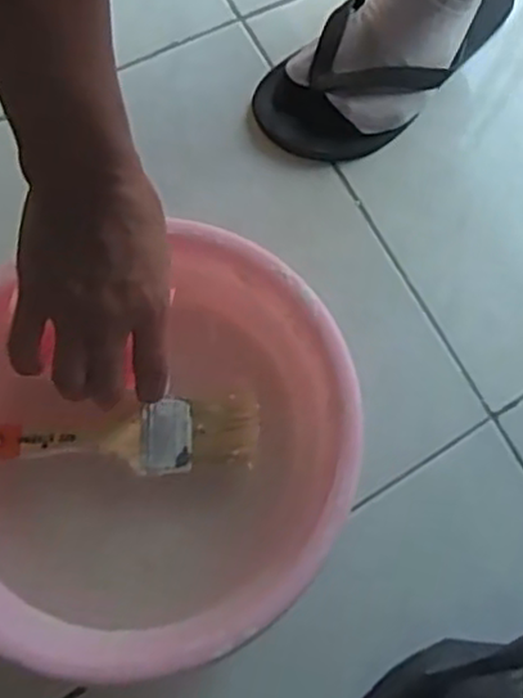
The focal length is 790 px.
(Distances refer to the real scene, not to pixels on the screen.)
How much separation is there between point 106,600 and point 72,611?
0.020 m

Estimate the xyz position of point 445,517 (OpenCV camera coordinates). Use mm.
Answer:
(139, 124, 610)

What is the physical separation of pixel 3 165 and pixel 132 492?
27.9 cm

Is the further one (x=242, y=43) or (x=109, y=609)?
(x=242, y=43)

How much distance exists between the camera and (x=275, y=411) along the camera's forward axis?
22.62 inches

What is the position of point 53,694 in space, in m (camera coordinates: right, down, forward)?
(-0.127, 0.214, 0.570)

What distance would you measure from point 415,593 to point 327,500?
13.5 cm

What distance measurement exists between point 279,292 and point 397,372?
5.17 inches

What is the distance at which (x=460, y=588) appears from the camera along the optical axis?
60.0 cm

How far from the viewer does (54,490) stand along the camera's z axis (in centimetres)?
55.6

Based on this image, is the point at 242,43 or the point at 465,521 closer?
the point at 465,521

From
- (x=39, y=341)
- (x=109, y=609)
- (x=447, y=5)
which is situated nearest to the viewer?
(x=39, y=341)

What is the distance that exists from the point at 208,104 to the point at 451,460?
35.0cm

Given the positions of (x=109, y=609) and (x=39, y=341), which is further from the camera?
(x=109, y=609)

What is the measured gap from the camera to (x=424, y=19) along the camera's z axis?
1.979 ft

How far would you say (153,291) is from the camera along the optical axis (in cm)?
46.9

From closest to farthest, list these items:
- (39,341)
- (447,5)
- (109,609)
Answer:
1. (39,341)
2. (109,609)
3. (447,5)

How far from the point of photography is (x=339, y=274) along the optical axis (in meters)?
0.636

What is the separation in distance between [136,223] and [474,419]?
1.019 feet

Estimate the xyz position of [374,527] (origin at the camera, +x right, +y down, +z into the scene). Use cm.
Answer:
(8.6, 13.0, 61.2)

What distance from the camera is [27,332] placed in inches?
19.05

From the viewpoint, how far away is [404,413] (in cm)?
61.9

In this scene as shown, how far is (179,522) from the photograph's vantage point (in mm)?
569
